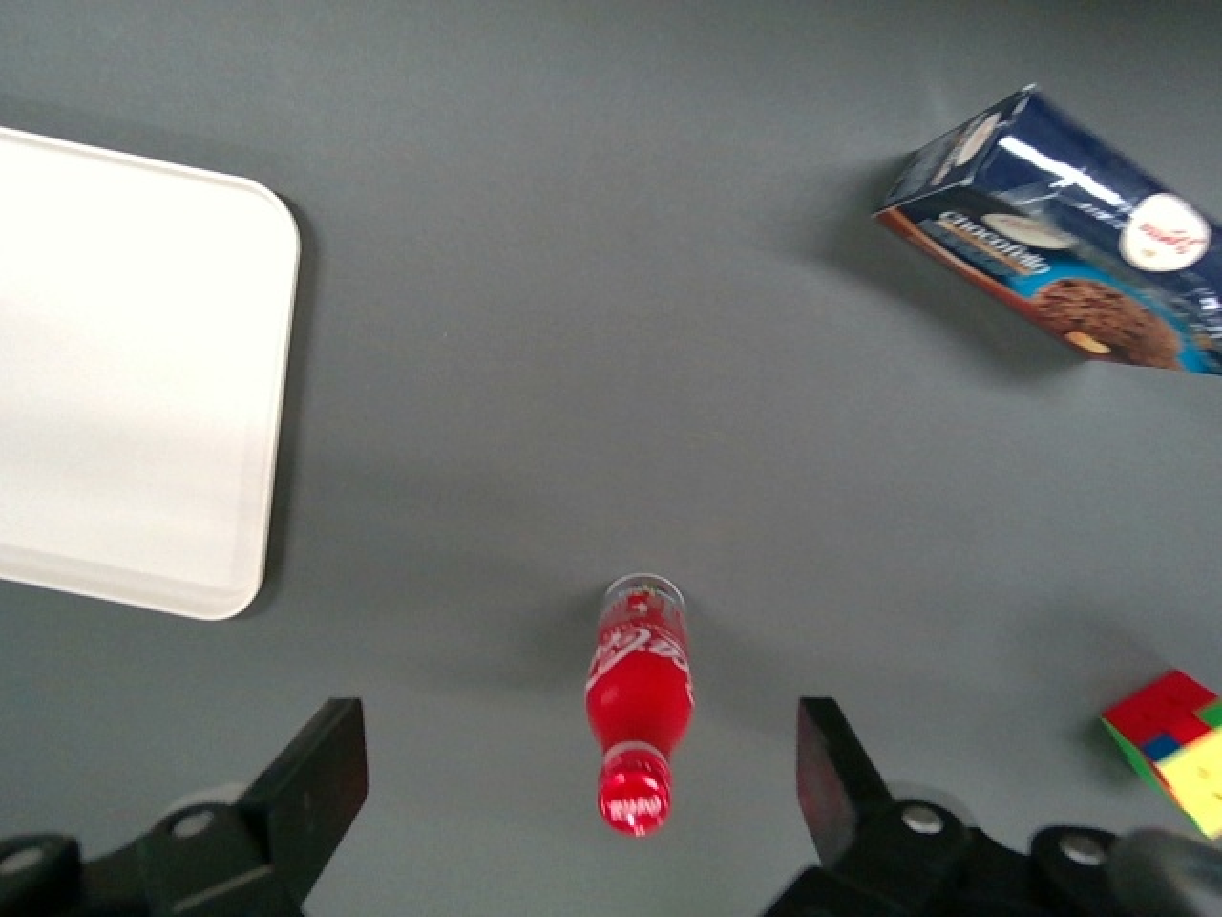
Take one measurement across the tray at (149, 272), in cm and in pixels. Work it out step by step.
Actual span ≈ 27.1 cm
Edge pixels: (104, 598), (153, 161)
Span in the image = √((153 − 104)² + (598 − 161)²) = 440 px
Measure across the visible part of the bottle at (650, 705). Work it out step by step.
Actual span ≈ 4.9 cm
Edge pixels: (587, 705), (692, 705)
Span in the image = 692 − 587 = 105 px
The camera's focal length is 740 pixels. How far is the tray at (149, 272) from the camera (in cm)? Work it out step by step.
Depth = focal length × actual span ÷ span in the image = 740 × 27.1 ÷ 440 = 45.6 cm
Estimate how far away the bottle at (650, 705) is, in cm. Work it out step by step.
Depth = focal length × actual span ÷ span in the image = 740 × 4.9 ÷ 105 = 34.5 cm
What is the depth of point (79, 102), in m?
0.41
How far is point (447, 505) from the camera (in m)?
0.45
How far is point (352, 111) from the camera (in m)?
0.41
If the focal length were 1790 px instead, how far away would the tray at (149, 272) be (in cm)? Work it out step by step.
Depth = focal length × actual span ÷ span in the image = 1790 × 27.1 ÷ 440 = 110.2 cm
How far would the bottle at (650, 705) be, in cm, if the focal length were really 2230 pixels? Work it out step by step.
Depth = focal length × actual span ÷ span in the image = 2230 × 4.9 ÷ 105 = 104.1 cm
